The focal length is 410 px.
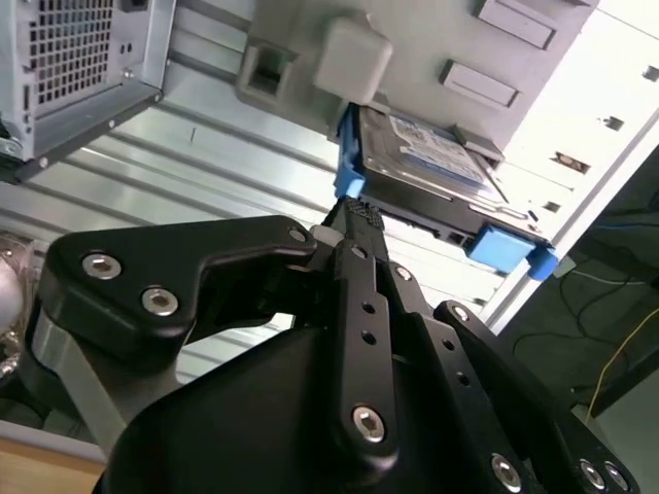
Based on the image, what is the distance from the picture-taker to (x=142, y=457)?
0.178 ft

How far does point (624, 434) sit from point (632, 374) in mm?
234

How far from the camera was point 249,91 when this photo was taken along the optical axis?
0.277 meters

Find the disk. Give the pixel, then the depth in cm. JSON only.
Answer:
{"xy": [428, 159], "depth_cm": 23.2}

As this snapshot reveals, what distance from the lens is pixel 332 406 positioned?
67 mm

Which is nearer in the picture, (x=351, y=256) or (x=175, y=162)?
(x=351, y=256)

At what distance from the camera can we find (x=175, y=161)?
0.352 metres

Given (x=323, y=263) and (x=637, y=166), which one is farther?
(x=637, y=166)

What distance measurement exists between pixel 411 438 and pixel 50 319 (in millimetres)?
69

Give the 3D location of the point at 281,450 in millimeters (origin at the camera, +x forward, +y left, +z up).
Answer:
(63, 7, -32)

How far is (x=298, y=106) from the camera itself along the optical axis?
1.047 feet

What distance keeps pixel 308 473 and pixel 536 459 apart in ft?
0.189

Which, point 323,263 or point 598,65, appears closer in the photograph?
point 323,263

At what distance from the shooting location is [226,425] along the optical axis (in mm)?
63

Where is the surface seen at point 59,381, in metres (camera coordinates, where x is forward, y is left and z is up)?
(0.078, 0.052, -0.027)

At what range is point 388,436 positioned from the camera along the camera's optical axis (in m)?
0.065

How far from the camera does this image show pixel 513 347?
1541 millimetres

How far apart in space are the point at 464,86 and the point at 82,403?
301 millimetres
